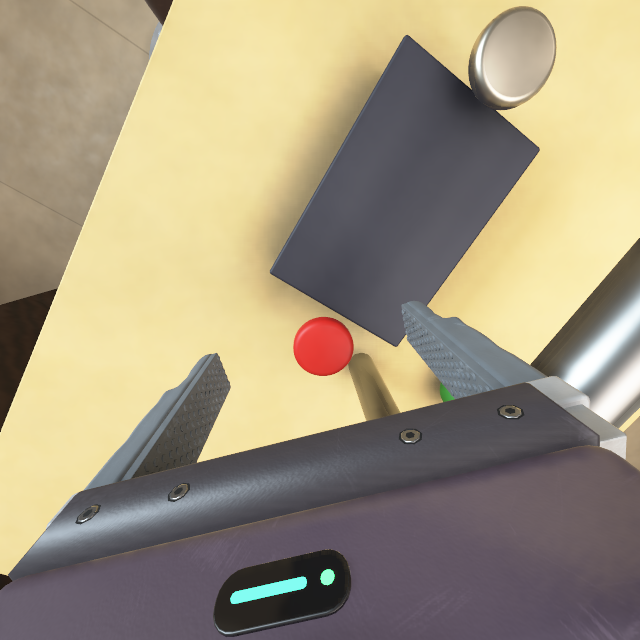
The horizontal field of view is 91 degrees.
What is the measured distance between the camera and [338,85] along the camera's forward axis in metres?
0.226

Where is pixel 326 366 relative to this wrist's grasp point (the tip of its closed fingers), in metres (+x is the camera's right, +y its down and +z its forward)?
(0.008, 0.015, 0.023)

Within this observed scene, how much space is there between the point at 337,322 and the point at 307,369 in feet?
0.121

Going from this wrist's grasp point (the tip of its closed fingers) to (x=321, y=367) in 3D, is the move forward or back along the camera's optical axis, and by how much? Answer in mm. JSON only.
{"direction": "forward", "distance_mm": 23}

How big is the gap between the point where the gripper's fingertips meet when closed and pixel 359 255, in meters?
0.073

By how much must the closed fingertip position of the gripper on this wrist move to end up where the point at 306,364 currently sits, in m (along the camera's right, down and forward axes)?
(-0.005, 0.013, 0.022)

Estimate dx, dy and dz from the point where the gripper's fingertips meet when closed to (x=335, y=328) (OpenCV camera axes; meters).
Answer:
(0.014, -0.010, 0.015)

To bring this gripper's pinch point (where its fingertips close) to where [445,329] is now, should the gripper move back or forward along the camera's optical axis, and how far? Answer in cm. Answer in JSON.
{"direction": "back", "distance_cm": 5.4}

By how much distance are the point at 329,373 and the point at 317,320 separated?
37 millimetres

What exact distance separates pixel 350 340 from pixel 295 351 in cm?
3.6

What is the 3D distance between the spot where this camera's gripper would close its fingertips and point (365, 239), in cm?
8.2

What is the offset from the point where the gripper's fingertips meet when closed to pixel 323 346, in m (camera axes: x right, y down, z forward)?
(0.006, 0.001, 0.018)

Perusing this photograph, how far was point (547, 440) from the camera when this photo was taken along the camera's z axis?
5.5cm

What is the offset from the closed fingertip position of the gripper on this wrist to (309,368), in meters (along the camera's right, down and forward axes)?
(-0.003, 0.016, 0.023)

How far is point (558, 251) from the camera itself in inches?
10.81

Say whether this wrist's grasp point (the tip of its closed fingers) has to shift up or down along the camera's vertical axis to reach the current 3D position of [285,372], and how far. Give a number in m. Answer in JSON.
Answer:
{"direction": "down", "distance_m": 0.033}

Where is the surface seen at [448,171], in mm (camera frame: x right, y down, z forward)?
(82, -95, 202)

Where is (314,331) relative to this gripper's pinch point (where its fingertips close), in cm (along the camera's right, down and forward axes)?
(0.0, -0.8, 1.5)

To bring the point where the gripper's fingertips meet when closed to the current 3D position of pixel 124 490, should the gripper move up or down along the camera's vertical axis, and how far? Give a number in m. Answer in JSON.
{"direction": "down", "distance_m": 0.023}

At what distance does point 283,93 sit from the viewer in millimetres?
226
